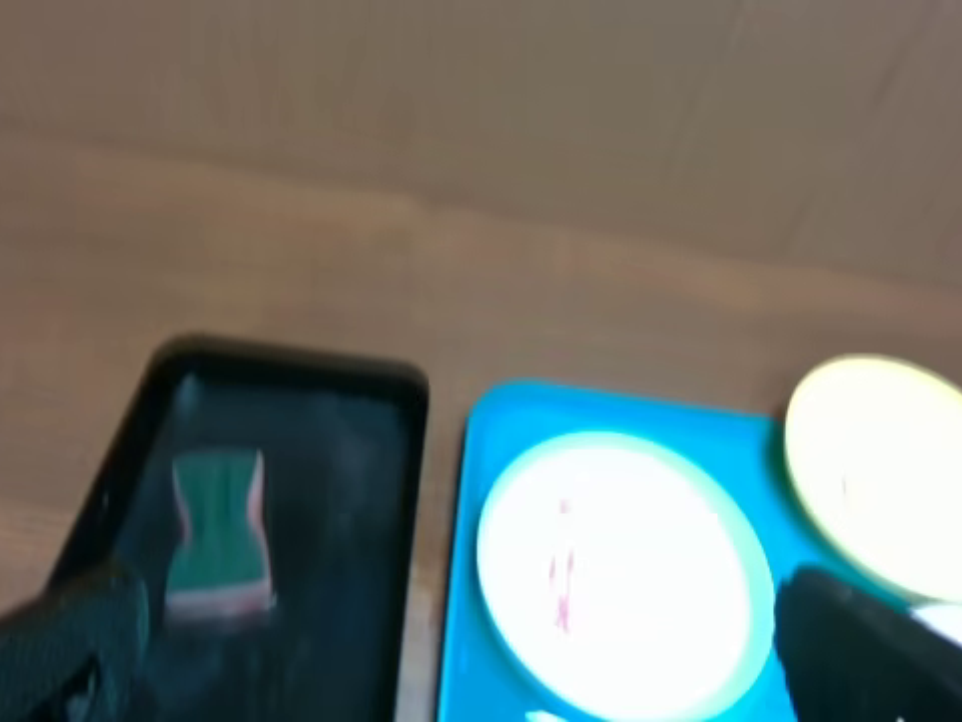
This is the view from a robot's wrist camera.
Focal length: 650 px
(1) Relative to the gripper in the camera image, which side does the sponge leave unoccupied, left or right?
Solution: Right
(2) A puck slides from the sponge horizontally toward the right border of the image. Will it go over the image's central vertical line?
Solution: Yes
